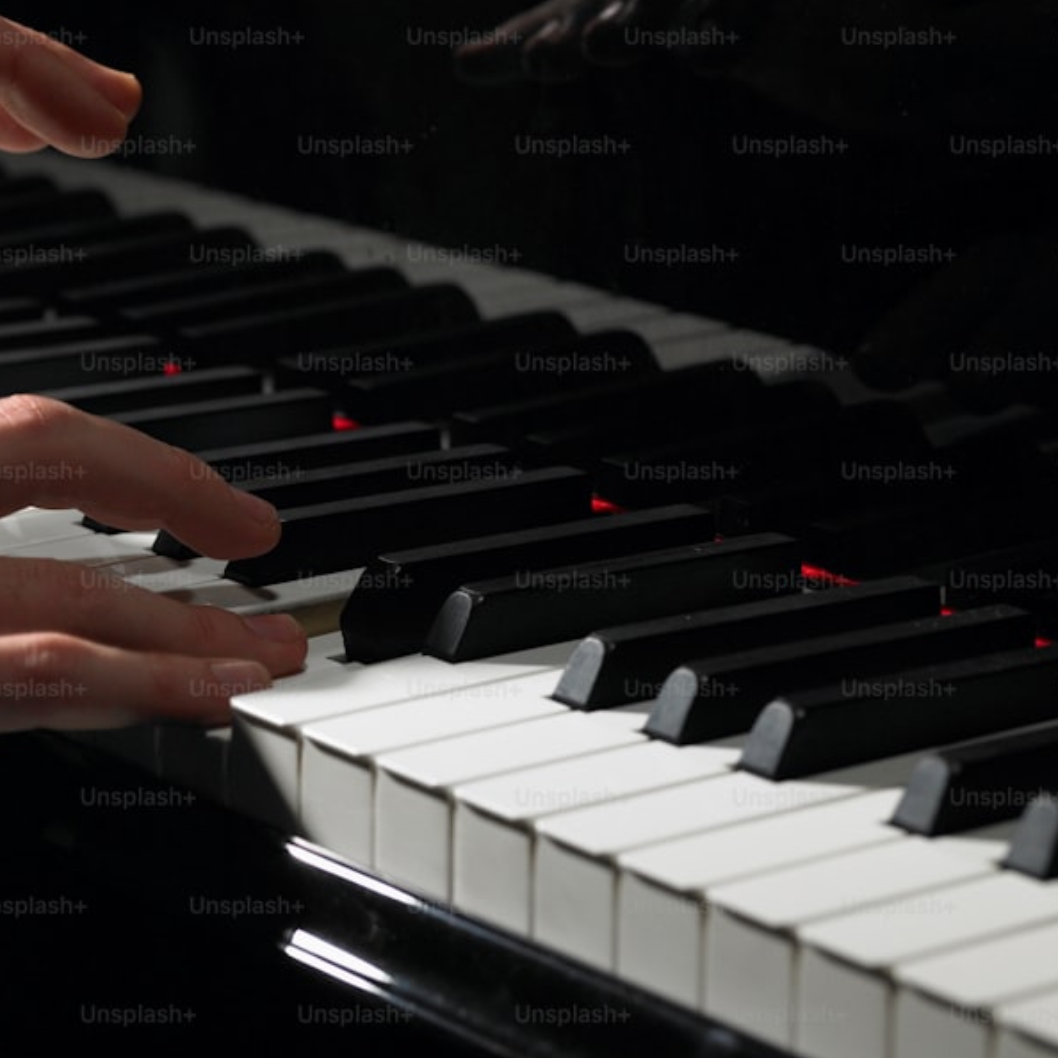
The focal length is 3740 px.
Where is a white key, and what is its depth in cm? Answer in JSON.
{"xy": [656, 821], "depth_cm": 69.4}
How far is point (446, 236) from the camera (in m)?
0.962
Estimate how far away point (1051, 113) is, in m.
0.808
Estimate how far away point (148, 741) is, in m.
0.767
